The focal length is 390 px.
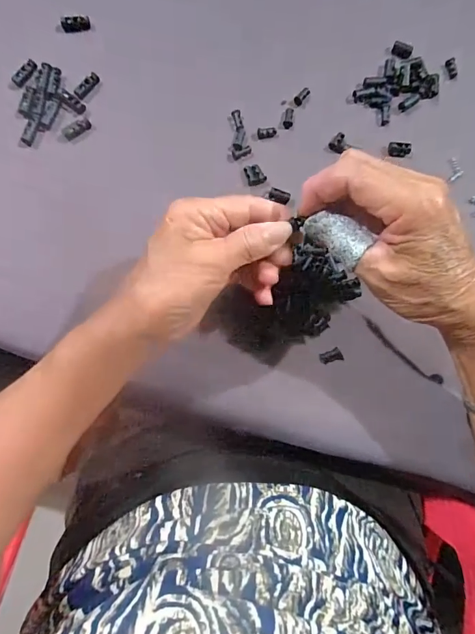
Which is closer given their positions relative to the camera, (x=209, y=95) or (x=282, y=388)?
(x=282, y=388)

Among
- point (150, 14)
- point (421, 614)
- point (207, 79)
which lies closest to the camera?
point (421, 614)

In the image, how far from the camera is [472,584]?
0.34 meters

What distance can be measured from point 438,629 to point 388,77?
470 mm

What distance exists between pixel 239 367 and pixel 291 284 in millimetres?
80

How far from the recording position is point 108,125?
59.9 centimetres

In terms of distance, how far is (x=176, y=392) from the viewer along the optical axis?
30.7cm

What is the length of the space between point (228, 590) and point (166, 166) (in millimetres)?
633

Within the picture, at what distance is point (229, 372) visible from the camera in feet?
1.03

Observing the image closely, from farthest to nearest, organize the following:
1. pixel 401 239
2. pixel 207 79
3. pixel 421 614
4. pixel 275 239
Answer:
pixel 207 79, pixel 421 614, pixel 275 239, pixel 401 239

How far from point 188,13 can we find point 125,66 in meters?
0.13

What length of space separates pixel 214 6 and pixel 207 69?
8.3 cm

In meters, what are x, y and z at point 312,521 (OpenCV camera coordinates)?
(0.055, 0.152, 0.288)

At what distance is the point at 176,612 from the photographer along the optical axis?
0.687 ft

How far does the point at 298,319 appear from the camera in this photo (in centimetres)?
31.6

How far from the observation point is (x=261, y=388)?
1.023 feet

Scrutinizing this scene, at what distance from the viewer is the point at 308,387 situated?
0.31 metres

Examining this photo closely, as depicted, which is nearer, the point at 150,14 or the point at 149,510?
the point at 149,510

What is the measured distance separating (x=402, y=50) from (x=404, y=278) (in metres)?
0.27

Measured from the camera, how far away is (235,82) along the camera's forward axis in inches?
26.08

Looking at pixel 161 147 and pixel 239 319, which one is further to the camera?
pixel 161 147

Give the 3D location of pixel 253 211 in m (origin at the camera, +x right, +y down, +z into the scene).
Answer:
(0.010, -0.067, 0.244)

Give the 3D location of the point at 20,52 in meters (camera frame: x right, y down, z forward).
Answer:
(-0.271, -0.331, 0.484)
